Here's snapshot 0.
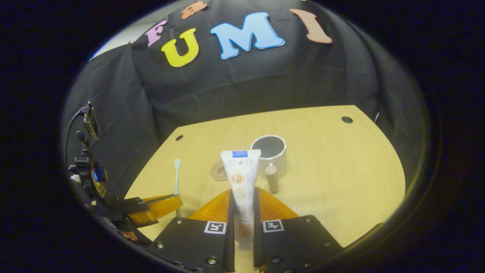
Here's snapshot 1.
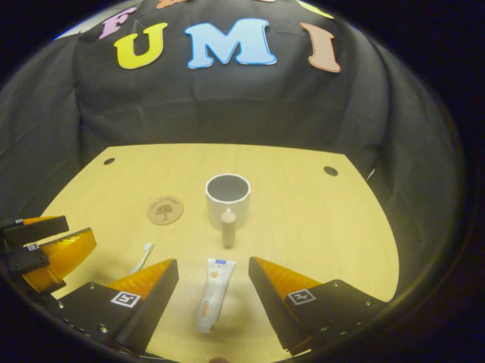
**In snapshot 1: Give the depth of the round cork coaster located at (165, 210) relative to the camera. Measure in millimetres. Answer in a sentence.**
The distance from the camera to the round cork coaster located at (165, 210) is 334 mm.

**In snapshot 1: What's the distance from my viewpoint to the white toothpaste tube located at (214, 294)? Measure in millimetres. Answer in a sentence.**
Seen from the camera, the white toothpaste tube located at (214, 294) lies at a depth of 188 mm.

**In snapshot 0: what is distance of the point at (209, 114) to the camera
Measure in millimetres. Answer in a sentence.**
The point at (209, 114) is at a depth of 806 mm.

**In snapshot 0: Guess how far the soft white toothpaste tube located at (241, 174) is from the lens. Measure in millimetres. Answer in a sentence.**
The picture puts the soft white toothpaste tube located at (241, 174) at a depth of 123 mm.

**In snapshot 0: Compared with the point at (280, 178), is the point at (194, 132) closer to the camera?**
No.

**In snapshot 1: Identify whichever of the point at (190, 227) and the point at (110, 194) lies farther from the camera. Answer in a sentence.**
Comparing how far the point at (190, 227) and the point at (110, 194) are from the camera, the farther is the point at (110, 194).

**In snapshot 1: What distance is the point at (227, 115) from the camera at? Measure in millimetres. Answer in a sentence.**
The camera sees the point at (227, 115) at a depth of 626 mm.

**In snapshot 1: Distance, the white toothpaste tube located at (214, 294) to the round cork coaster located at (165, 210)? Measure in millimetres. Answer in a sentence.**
Measured in 3D, the distance from the white toothpaste tube located at (214, 294) to the round cork coaster located at (165, 210) is 237 mm.

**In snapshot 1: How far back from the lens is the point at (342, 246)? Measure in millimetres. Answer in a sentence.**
Relative to the camera, the point at (342, 246) sits at a depth of 277 mm.

